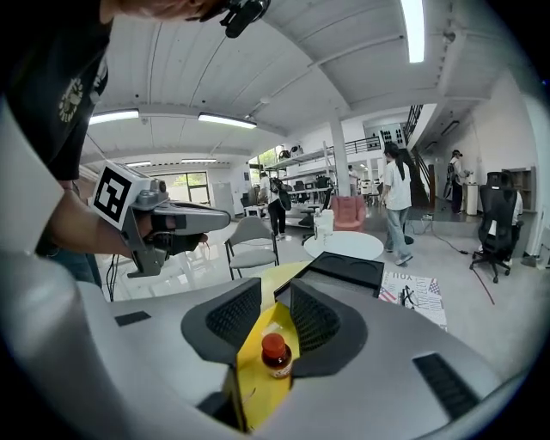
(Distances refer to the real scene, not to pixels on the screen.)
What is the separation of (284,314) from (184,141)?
14.819 ft

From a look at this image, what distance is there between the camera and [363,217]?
6.118ft

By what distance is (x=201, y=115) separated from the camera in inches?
67.07

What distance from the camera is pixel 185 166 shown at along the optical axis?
479.6 cm

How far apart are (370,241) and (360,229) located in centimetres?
141.2

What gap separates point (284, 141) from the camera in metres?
3.825

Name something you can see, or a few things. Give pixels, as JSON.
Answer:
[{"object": "bottle", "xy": [276, 355]}]

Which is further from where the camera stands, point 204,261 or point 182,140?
point 182,140

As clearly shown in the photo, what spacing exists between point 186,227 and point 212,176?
601.3 cm

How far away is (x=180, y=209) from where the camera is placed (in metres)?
0.152

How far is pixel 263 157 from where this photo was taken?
5.621 metres

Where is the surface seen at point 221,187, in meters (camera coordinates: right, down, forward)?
(-2.372, -1.217, 5.354)

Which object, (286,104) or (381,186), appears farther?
(381,186)

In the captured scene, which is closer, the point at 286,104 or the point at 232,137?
the point at 286,104

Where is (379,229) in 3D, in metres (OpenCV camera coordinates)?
(2.293, 0.295, 2.446)

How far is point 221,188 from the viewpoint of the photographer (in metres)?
5.356

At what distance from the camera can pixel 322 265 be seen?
1.160ft

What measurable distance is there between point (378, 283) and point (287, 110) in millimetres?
3366
